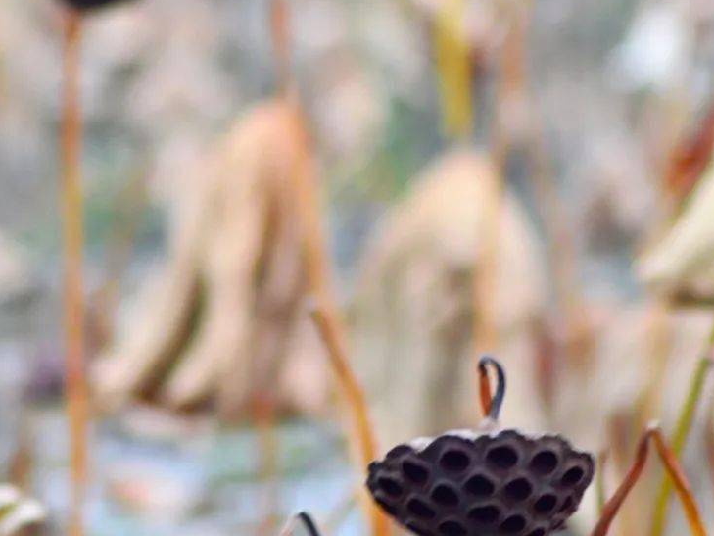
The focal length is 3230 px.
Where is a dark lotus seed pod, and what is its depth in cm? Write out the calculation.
Pixel: (483, 484)
Opposite edges: (368, 488), (592, 477)
Size in the image = sqrt((592 - 368)^2 + (488 - 477)^2) = 224 px
True size: about 10.0 cm
Distance = focal length * true size / size in the image = 3230 * 10.0 / 224 = 144.2 cm
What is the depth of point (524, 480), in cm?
143.6
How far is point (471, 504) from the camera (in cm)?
143.9
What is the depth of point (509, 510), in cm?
143.8
